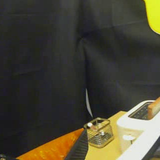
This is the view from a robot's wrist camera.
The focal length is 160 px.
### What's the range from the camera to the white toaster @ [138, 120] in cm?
41.1

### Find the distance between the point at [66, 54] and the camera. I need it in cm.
100.5

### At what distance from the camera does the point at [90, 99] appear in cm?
113.4

